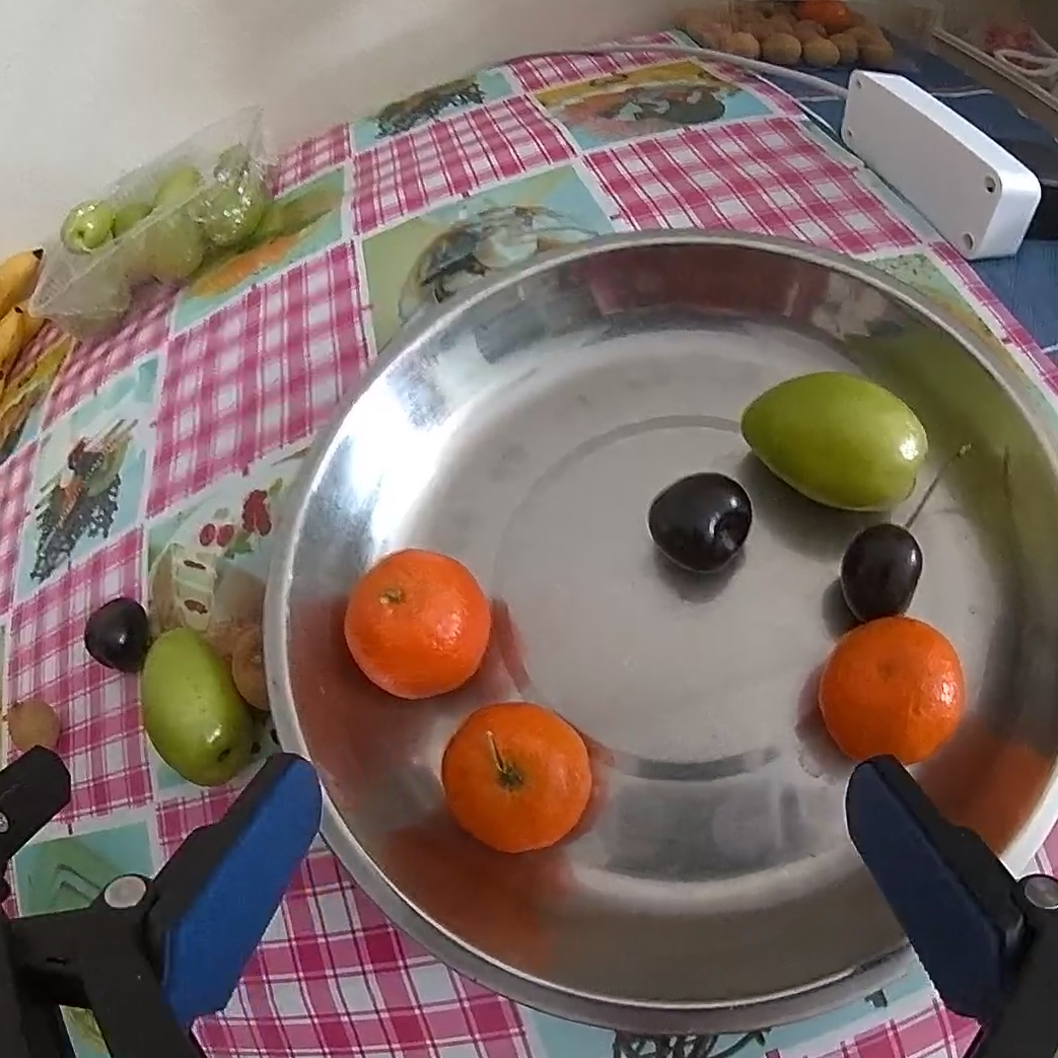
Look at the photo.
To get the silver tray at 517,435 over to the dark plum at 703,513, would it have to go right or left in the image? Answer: right
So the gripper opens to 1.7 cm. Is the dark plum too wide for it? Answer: Yep
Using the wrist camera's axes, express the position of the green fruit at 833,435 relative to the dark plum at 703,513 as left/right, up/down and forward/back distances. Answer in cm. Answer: right by 3.5, up by 2.1, back by 0.7
